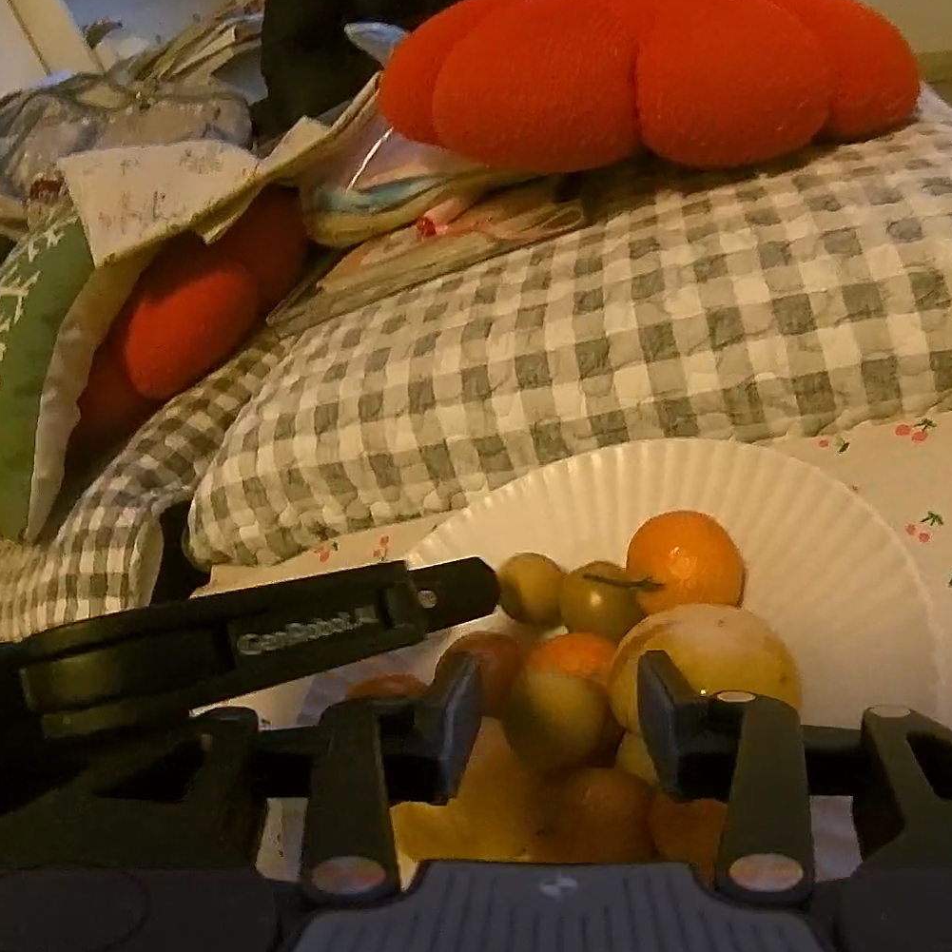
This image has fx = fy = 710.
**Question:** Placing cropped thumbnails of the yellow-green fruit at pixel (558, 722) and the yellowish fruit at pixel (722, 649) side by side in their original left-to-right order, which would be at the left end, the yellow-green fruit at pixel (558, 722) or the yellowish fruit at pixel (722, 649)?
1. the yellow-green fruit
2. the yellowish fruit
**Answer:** 1.

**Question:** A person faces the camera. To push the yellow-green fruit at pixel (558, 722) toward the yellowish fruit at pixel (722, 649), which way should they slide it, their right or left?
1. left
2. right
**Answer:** 1.

